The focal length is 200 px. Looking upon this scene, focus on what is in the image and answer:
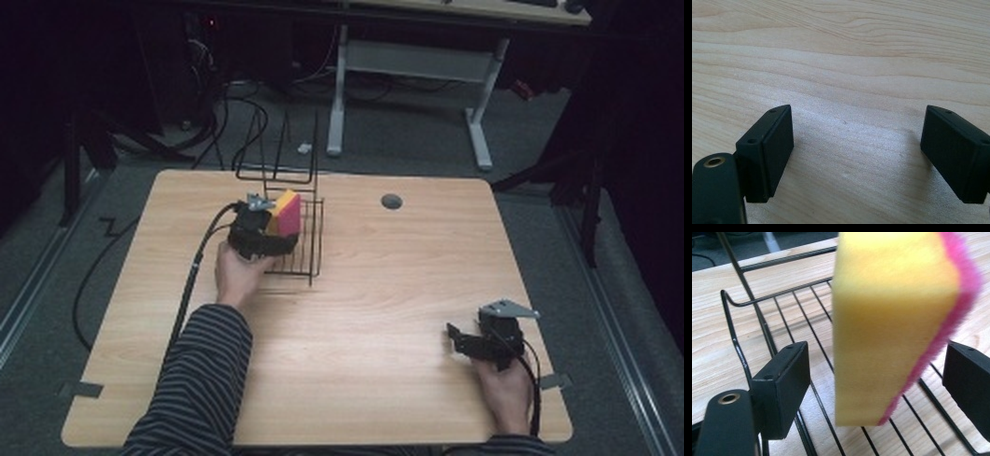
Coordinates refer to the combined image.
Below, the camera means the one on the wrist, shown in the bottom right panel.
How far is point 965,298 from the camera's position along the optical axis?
0.037m

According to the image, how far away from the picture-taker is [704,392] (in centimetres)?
17.5

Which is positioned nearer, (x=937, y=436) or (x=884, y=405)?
(x=884, y=405)

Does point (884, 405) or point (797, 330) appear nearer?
point (884, 405)

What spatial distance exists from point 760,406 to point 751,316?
17.4 centimetres

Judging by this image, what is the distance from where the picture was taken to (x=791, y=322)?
0.217 meters

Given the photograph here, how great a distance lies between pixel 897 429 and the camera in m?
0.156

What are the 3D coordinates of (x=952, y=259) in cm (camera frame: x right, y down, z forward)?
(2.4, -1.8, 4.1)

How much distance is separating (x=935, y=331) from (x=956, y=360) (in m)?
0.057

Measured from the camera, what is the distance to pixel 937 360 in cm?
19.2

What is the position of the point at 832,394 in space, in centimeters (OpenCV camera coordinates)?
(-0.7, 4.3, 17.4)

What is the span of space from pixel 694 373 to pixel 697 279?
12.9cm

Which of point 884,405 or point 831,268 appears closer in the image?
point 884,405

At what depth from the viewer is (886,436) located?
0.155 m

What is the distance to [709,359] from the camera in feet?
0.631

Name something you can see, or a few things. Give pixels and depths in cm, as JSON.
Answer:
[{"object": "yellow-and-pink sponge", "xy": [892, 320], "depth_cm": 4.5}]

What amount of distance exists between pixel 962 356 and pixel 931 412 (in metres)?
0.096

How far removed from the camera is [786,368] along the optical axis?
7.9cm
